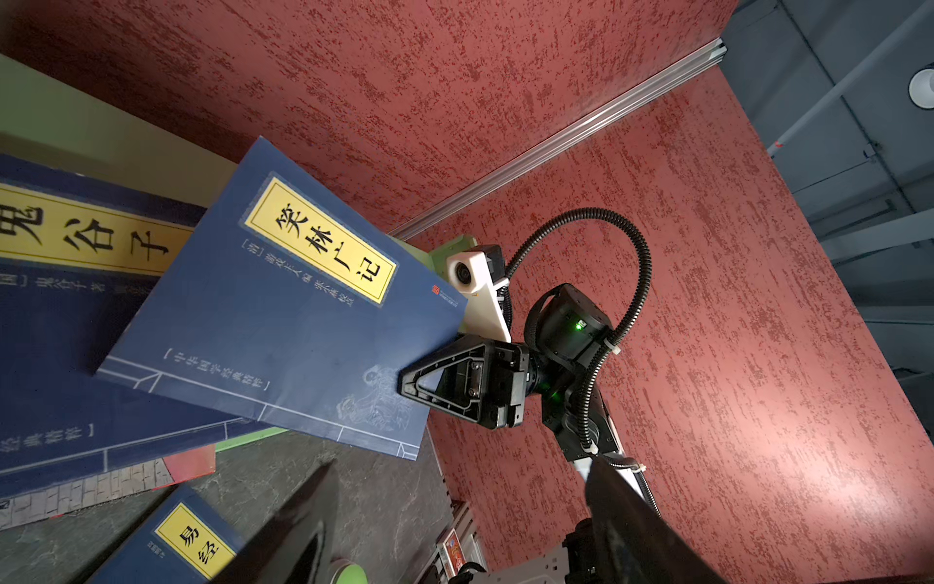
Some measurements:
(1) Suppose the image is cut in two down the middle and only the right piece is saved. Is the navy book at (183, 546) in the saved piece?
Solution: no
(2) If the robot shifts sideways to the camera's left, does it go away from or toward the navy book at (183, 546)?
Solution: toward
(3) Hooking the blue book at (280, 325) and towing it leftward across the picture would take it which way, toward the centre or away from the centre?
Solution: away from the centre
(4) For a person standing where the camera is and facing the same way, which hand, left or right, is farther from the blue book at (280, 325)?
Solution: right
